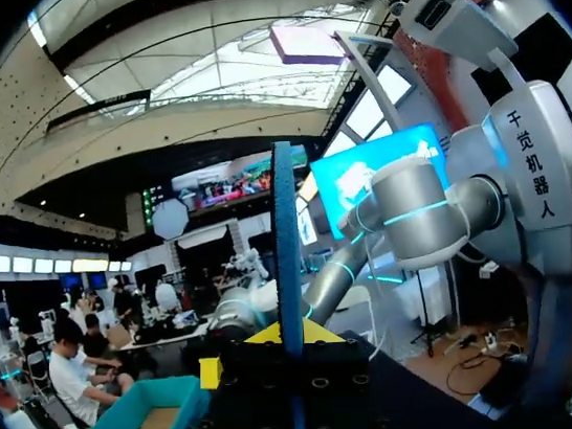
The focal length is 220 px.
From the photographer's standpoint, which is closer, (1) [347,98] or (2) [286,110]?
(1) [347,98]

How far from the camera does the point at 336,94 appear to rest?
5125 mm

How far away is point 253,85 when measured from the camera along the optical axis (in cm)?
473.2

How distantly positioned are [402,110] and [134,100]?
524.5 cm

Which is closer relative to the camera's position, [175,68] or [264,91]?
[175,68]

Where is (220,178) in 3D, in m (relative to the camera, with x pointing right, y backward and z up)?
(-1.870, -6.104, 1.050)

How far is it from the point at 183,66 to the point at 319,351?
5.320 metres

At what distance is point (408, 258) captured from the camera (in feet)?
0.986

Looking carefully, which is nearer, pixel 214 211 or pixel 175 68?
pixel 175 68

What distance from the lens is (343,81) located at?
4474mm

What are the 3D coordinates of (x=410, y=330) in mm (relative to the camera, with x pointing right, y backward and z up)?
(1273, -1788, -1171)

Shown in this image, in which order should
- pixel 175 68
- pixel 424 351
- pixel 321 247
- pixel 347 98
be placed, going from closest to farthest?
pixel 424 351
pixel 175 68
pixel 347 98
pixel 321 247

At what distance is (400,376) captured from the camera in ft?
1.498

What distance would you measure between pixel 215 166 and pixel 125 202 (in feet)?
9.711

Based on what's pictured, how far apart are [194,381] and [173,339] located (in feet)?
4.646

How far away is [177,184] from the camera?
583.4 cm

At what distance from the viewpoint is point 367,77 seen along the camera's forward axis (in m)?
1.732

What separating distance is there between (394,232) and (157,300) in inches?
185.01

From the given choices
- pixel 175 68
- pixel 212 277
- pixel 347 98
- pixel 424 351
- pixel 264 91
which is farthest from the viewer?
pixel 212 277

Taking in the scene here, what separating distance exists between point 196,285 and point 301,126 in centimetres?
525.9

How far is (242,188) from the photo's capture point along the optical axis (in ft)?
20.283

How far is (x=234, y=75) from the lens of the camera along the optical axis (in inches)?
174.02

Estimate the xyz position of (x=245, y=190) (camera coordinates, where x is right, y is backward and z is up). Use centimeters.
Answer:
(-114.0, -618.9, 67.4)
